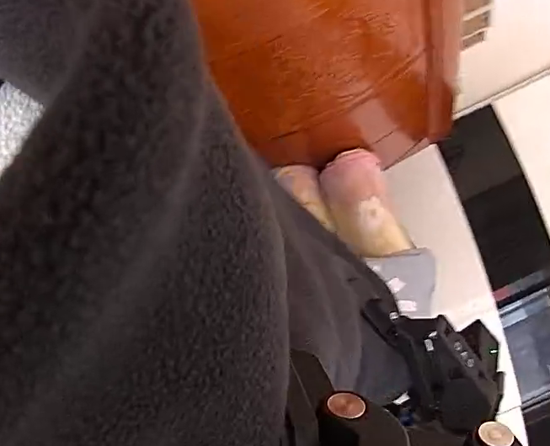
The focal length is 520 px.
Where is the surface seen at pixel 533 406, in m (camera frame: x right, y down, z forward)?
(1.003, 0.684, 1.687)

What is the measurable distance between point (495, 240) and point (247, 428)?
194.4 cm

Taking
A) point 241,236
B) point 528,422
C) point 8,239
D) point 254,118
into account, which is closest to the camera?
point 8,239

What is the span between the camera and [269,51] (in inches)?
30.08

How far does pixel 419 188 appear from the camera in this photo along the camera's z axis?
6.380 ft

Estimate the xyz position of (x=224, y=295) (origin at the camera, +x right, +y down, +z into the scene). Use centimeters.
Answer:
(-0.7, 1.1, 7.7)

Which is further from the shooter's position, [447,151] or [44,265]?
[447,151]

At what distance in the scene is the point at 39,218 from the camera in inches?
2.14

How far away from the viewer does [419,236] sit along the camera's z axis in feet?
6.275

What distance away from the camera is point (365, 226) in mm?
1185

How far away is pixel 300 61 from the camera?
823 millimetres

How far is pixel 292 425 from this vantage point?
89 millimetres

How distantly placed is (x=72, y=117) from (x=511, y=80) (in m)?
1.977

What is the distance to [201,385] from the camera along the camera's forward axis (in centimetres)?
7.6

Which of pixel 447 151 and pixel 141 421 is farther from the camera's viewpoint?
pixel 447 151

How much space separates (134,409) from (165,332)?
0.041 feet

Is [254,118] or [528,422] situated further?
[528,422]

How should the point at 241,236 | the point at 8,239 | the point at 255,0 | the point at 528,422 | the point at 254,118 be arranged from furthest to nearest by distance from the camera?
the point at 528,422 > the point at 254,118 > the point at 255,0 > the point at 241,236 > the point at 8,239

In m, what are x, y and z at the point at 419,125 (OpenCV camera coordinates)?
(0.408, -0.253, 1.377)

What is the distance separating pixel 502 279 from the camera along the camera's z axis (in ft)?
5.910

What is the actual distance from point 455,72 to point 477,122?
2.773 ft

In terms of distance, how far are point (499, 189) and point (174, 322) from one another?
199.9cm

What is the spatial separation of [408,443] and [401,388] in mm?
294
